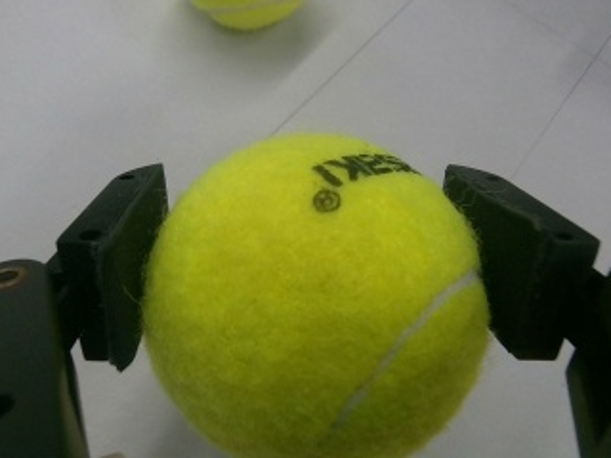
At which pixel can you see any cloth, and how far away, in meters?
I can't spot any cloth.
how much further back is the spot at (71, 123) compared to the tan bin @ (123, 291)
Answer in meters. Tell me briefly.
I can't answer that: there isn't a tan bin in the photo.
